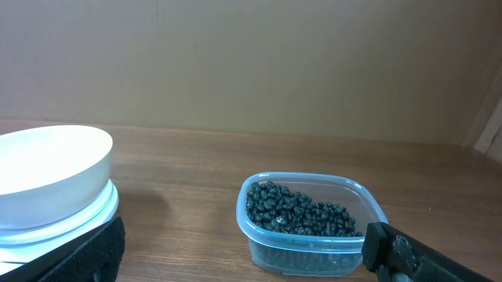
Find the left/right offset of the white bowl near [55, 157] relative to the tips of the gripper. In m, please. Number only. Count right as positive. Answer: -0.283
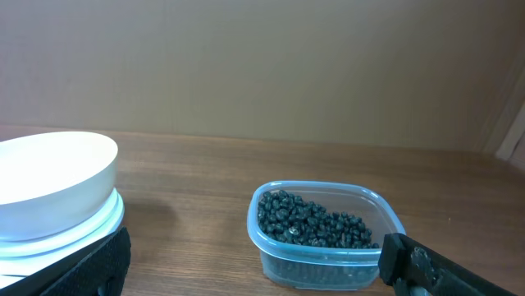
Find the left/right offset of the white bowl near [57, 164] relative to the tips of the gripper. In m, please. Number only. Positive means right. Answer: -0.283
